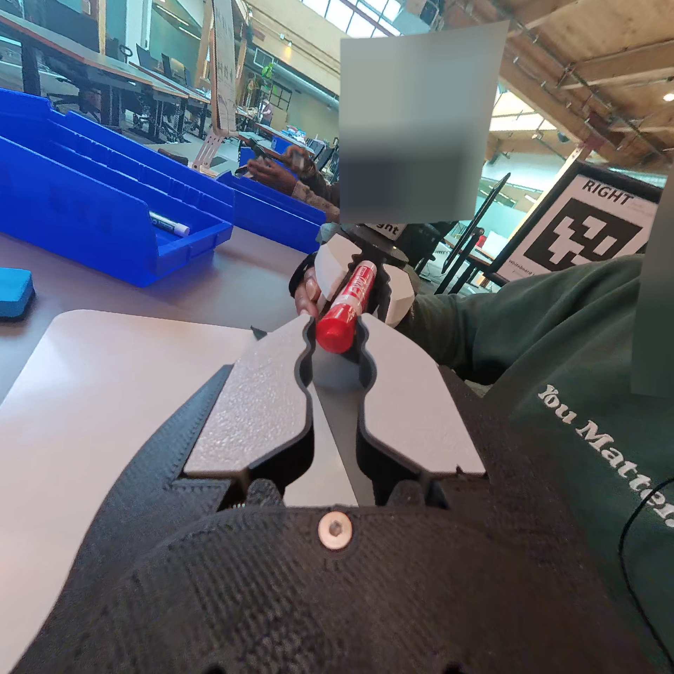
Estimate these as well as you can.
camera depth of the point at <300, 5> ... 468.8 centimeters
camera depth of the point at <330, 439> ... 26.8 centimeters
camera depth of the point at <91, 260> ... 31.0 centimeters
camera depth of the point at <288, 233> ... 64.4 centimeters
camera depth of the point at <456, 454> ... 6.7 centimeters
camera depth of the point at <645, 143> ... 445.5 centimeters
the point at <52, 552> camera depth ... 14.0 centimeters
